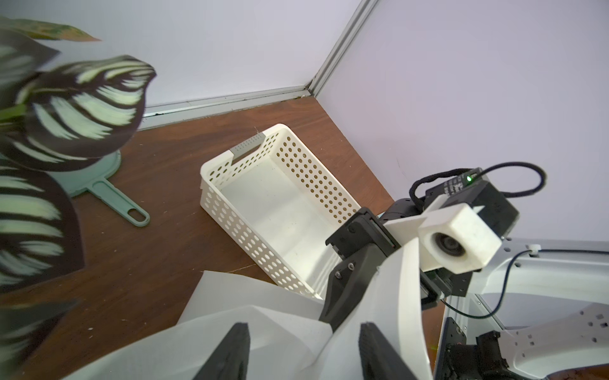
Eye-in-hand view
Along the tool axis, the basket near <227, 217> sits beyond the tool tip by 21.5 cm.
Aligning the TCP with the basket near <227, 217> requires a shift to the left.
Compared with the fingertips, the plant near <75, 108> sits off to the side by 11.0 cm to the left.
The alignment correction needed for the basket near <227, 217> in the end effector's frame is 11.5 cm to the left and 6.9 cm down.
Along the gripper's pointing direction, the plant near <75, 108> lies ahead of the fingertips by 5.0 cm.
